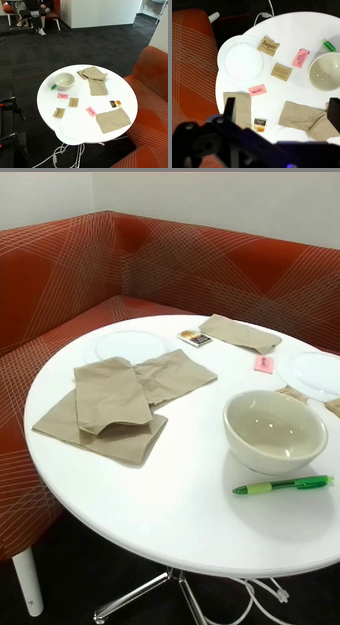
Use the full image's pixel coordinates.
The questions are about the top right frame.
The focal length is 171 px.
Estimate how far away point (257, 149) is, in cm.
8.2
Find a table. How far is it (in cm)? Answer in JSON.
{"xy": [296, 30], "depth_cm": 53.8}
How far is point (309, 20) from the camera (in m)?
0.524
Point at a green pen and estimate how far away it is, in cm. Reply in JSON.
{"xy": [329, 45], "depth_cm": 54.8}
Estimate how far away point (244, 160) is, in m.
0.103
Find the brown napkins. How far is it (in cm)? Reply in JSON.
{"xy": [301, 115], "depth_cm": 67.2}
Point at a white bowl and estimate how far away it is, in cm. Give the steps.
Position in the image: (329, 72)
Endpoints: (321, 55), (338, 87)
Span in the image = sqrt((338 - 321)**2 + (87 - 55)**2) = 36 px
Real span ~ 12.1 cm
Distance from the camera = focal length * real span / span in the image = 171 * 12.1 / 36 = 57.5 cm
